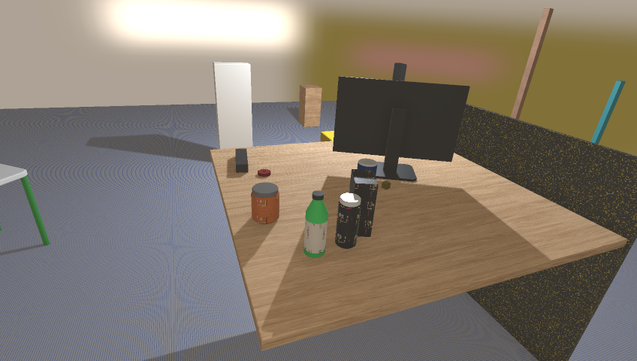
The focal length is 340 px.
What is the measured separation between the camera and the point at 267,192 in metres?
1.00

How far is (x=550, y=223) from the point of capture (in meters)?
1.14

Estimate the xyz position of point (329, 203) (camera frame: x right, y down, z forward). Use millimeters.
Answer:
(38, 81, 1182)

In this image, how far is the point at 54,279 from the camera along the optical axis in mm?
1686

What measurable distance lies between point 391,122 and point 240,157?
2.123ft

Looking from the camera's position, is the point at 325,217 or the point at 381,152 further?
the point at 381,152

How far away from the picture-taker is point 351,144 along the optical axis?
1.43 metres

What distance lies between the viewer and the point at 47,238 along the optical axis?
191.6 centimetres

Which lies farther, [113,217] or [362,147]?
[113,217]

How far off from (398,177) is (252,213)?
65.2 cm

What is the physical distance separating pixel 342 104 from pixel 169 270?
1270mm

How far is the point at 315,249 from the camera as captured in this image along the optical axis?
89.2cm

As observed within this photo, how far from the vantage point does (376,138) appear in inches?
55.54

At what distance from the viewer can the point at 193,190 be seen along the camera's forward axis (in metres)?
2.62

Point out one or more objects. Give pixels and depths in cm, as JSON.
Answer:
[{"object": "box", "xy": [368, 194], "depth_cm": 94.7}, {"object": "jar", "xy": [348, 220], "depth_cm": 90.3}, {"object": "monitor", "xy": [398, 122], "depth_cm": 134.7}]

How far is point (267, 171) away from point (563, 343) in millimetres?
1351

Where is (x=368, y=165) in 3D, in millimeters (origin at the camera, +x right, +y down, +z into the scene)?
(184, -57, 1236)

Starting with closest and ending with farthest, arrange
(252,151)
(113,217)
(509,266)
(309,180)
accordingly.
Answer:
(509,266) → (309,180) → (252,151) → (113,217)
